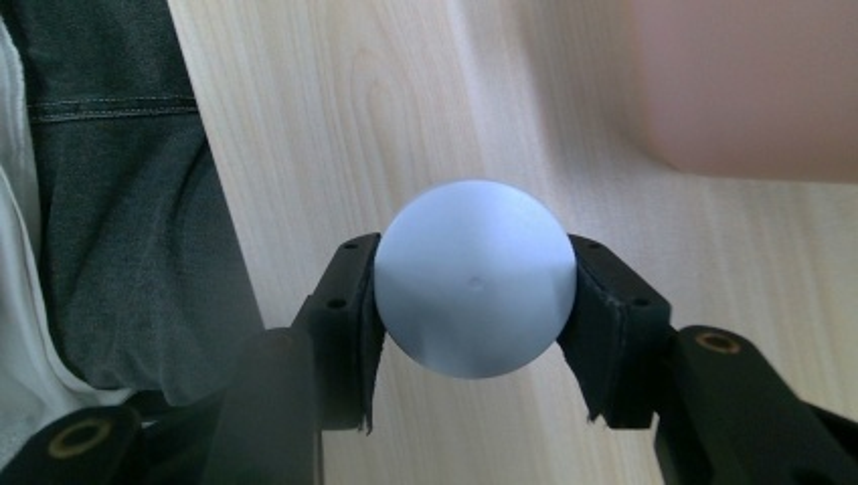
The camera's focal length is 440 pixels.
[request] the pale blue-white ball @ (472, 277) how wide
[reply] ~1.6 in
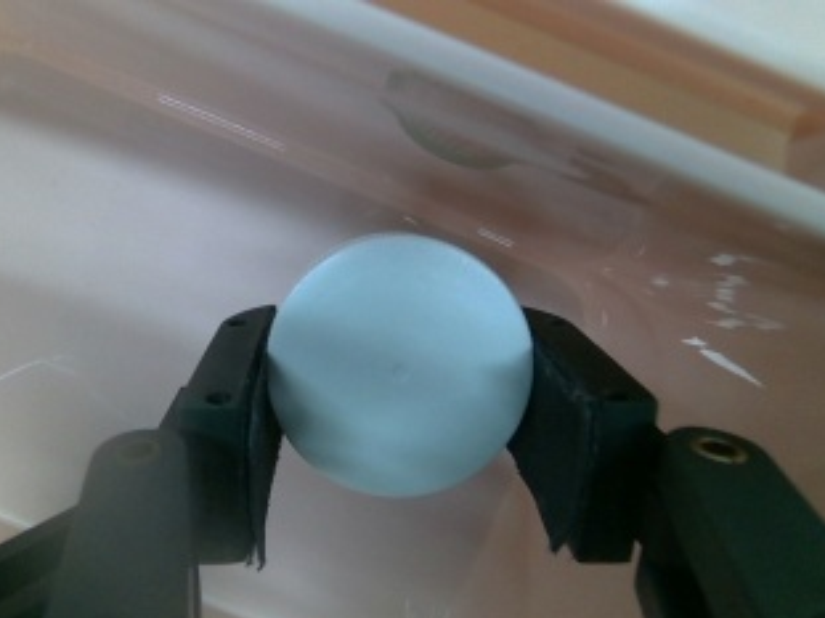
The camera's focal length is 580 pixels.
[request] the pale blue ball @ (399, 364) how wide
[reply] ~1.6 in
